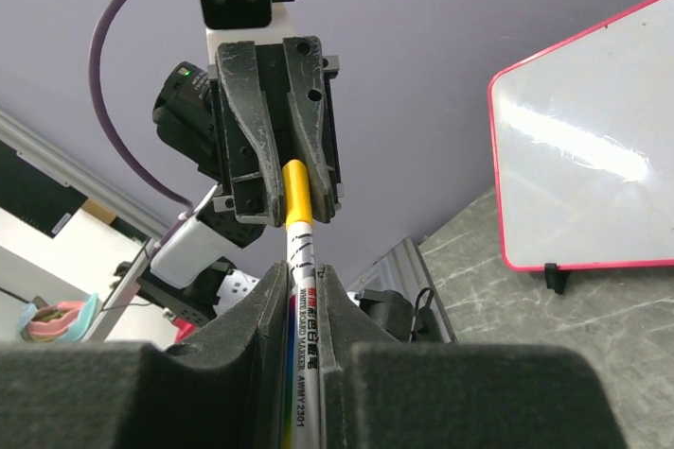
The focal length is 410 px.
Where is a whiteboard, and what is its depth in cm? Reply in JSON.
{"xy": [603, 103], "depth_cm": 45.9}
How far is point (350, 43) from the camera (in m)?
0.64
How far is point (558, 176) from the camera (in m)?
0.49
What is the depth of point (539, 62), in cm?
52.3
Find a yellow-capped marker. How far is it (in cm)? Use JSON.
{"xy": [293, 170], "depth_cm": 17.4}
